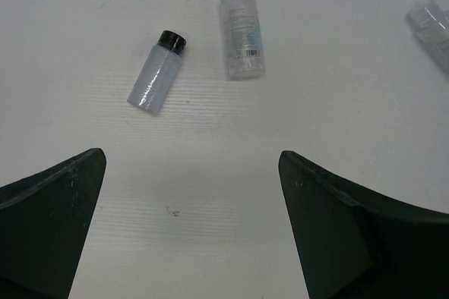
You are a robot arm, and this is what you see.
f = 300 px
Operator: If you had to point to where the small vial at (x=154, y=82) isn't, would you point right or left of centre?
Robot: right
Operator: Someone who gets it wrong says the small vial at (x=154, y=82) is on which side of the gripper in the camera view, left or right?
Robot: right
